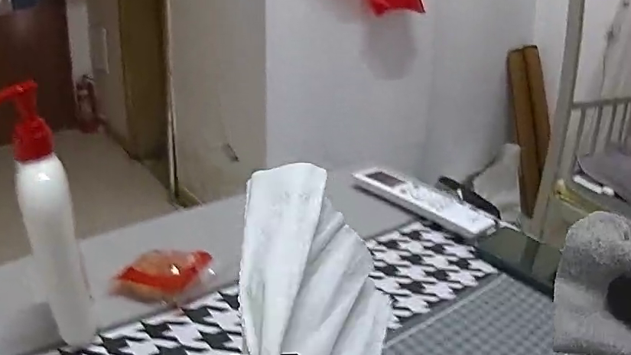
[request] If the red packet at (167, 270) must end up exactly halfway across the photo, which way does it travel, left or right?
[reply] right
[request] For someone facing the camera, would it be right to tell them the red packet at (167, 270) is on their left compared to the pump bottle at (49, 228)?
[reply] yes
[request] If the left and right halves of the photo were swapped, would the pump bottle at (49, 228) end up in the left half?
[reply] no
